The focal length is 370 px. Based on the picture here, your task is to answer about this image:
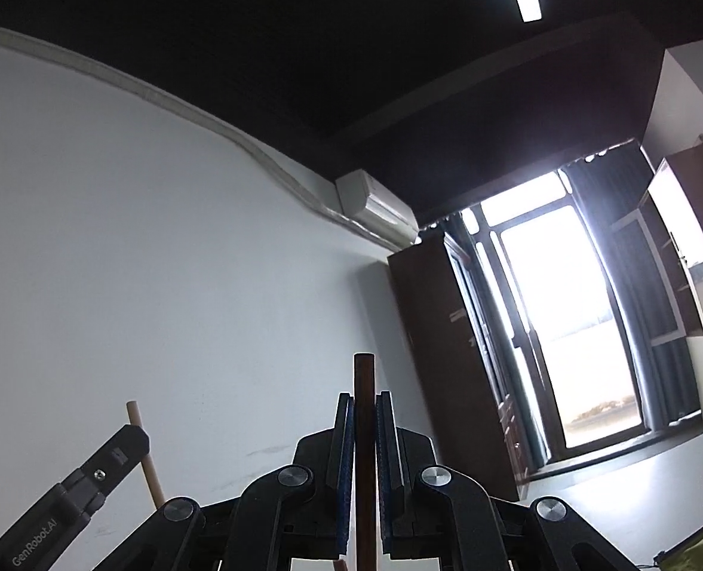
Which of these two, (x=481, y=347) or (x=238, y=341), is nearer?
(x=238, y=341)

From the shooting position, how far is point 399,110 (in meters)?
2.370

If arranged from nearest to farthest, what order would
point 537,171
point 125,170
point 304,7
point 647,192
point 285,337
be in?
point 125,170 < point 285,337 < point 304,7 < point 647,192 < point 537,171

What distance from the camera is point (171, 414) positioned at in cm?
84.7

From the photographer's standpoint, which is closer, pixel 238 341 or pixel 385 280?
pixel 238 341

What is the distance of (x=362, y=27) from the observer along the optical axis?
176.8 cm

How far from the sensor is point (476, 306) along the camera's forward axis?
247.5 cm

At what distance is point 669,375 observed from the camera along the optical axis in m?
2.046

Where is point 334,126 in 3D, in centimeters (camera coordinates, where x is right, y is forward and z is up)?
(-13.2, 243.6, 112.7)

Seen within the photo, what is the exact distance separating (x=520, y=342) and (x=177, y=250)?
2.896m

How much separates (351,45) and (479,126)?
3.963 feet

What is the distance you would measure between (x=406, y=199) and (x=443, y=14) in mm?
1654

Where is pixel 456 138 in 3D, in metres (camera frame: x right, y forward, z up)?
(0.798, 2.639, 1.169)

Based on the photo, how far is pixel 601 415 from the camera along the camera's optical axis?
8.366 feet

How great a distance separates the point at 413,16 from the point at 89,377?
7.585 ft

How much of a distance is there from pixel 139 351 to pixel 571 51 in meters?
3.077

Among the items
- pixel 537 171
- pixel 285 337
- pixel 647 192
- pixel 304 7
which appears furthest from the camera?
pixel 537 171

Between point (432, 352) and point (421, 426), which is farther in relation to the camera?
point (432, 352)

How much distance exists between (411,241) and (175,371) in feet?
7.417

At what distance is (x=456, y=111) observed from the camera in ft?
8.029

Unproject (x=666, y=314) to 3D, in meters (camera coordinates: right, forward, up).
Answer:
(2.505, 2.128, -0.161)

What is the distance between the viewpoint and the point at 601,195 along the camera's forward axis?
2580mm

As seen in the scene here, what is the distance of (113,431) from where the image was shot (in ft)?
2.252
